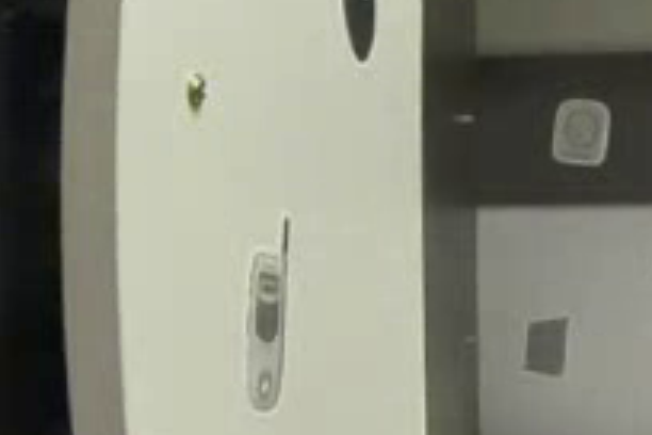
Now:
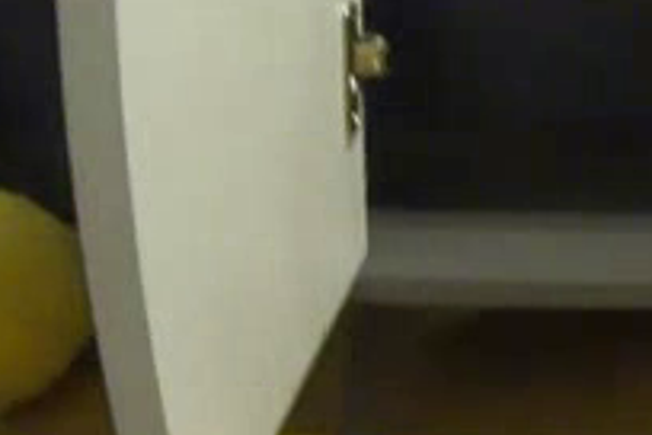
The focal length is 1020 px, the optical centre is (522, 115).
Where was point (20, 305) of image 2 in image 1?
out of view
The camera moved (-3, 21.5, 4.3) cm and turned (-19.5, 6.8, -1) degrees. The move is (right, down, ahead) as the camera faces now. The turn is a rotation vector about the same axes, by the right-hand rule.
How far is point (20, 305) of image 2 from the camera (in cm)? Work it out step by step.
In image 1: out of view, so can't triangulate
Depth by eye ≈ 53.4 cm
